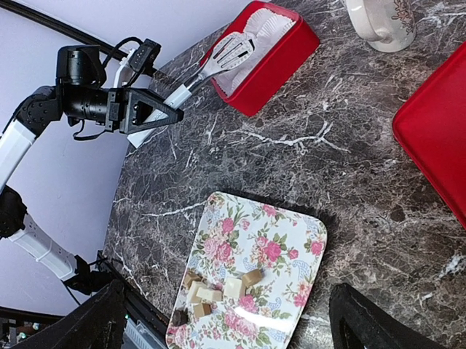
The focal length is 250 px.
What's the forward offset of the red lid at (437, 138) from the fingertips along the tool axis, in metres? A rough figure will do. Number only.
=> 0.12
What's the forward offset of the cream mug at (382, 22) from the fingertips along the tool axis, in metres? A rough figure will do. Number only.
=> 0.19
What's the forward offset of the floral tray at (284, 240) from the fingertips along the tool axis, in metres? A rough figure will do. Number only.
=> 0.17
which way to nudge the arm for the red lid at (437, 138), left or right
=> right
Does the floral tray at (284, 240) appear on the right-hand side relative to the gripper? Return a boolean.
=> True
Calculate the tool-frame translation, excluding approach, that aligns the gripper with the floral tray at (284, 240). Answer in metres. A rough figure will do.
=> right 0.07, down 0.11
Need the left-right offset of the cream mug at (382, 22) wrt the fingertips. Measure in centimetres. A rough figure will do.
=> right 17
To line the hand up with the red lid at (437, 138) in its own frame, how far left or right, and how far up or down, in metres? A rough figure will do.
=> right 0.21, up 0.04
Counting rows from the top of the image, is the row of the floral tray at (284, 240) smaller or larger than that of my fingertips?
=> Smaller
